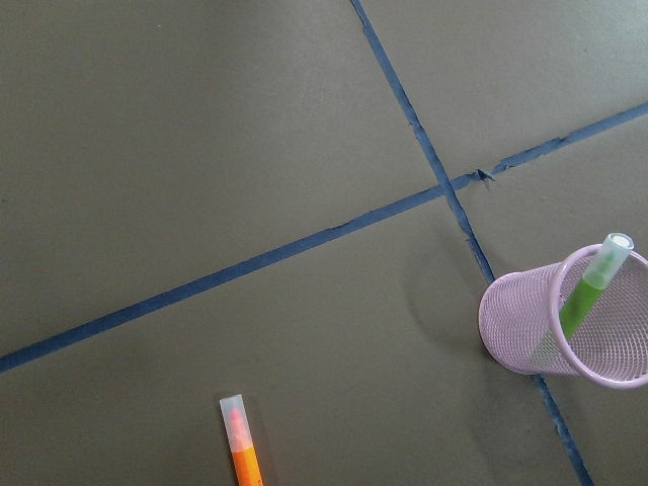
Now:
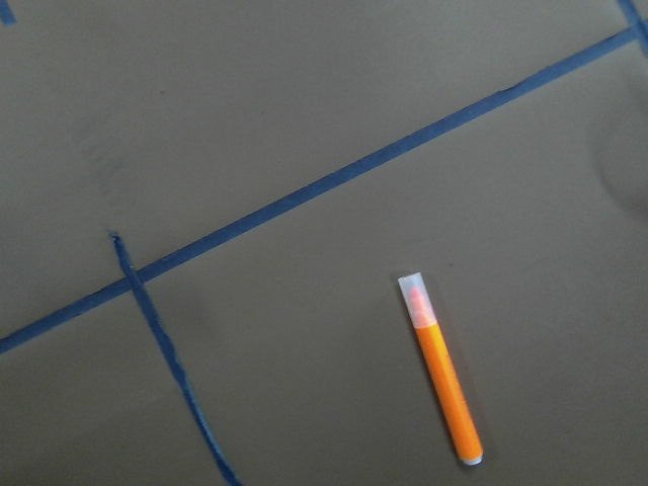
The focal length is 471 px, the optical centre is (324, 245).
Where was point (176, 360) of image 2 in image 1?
out of view
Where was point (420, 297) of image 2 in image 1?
[239, 419]
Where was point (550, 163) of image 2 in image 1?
[368, 296]
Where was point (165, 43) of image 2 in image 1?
[14, 153]
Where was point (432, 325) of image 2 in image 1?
[247, 449]
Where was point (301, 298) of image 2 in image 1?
[118, 416]
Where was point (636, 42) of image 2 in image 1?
[444, 197]
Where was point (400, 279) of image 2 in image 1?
[221, 401]
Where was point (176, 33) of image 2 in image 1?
[27, 146]
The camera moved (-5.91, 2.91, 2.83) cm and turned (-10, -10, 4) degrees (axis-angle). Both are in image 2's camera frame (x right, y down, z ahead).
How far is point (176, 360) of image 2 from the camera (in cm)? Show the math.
In image 1: out of view, so can't triangulate
Depth ≈ 33.2 cm
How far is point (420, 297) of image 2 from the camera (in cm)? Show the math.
In image 1: (239, 419)
Lens distortion: small
Without the rotation = (239, 419) rotated by (10, 10, -4) degrees = (333, 331)
Parallax in x = 333 − 420 = -87 px
Pixels from centre = 333 − 324 = 9 px
Depth = (focal length × move right − pixels from centre × move ahead) ÷ parallax = (471 × (-5.91) − 9 × 2.83) ÷ (-87) = (-2783.61 − 25.47) ÷ (-87) = -2809.08 ÷ (-87) = 32.3 cm
